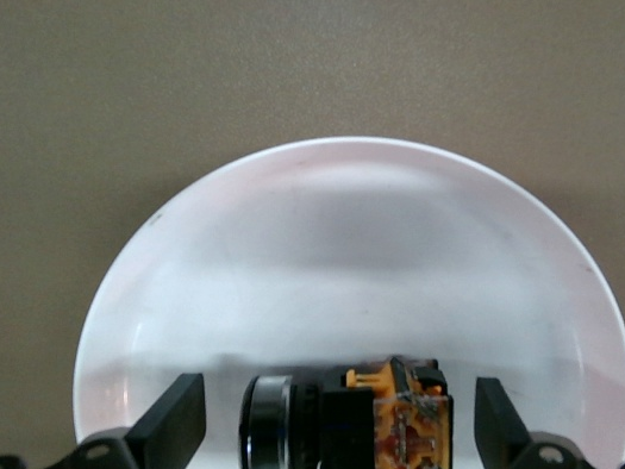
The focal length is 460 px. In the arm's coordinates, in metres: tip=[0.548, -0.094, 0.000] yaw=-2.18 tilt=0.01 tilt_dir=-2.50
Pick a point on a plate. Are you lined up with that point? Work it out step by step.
Plate: at (332, 249)
Where the gripper would land: (343, 388)
Gap right in the picture ≈ -0.003 m
Gap up in the picture ≈ 0.050 m
Picture right, in the arm's axes = (cos(yaw), sin(yaw)) = (cos(-2.18), sin(-2.18)) = (-0.572, -0.820)
Picture up, in the arm's axes = (-sin(yaw), cos(yaw)) = (0.820, -0.572)
Move = gap right × picture right + gap up × picture up = -0.003 × (-0.572, -0.820) + 0.050 × (0.820, -0.572) = (0.043, -0.026) m
Target = tip + move = (0.548, -0.094) + (0.043, -0.026) = (0.591, -0.120) m
Length of the move = √(0.043² + (-0.026)²) = 0.050 m
Lined up (within 0.02 m)? 0.050 ≥ 0.02, so no
